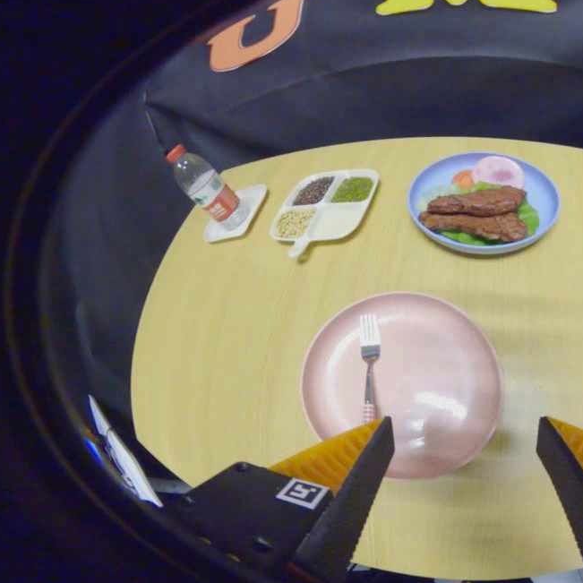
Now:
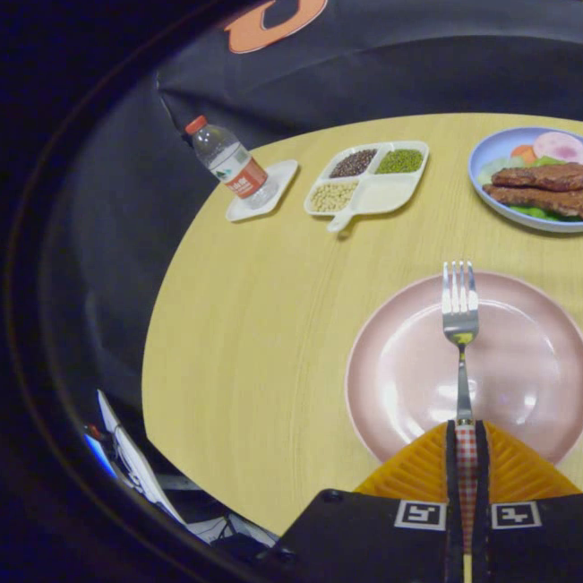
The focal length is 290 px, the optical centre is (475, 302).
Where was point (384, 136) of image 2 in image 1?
[342, 163]
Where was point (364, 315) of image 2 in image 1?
[317, 329]
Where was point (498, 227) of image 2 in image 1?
[431, 251]
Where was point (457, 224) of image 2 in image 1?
[395, 249]
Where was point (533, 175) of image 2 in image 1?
[462, 203]
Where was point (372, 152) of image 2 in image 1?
[330, 180]
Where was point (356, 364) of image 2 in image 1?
[309, 369]
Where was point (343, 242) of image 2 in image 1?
[302, 265]
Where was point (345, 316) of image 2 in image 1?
[302, 330]
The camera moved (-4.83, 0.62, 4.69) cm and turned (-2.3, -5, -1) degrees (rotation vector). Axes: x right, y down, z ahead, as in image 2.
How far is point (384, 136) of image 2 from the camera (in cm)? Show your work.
Same point in image 1: (342, 163)
Lens distortion: too large to triangulate
Depth by eye ~ 40.4 cm
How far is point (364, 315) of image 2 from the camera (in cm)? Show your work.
Same point in image 1: (317, 329)
Lens distortion: too large to triangulate
Depth by eye ~ 26.4 cm
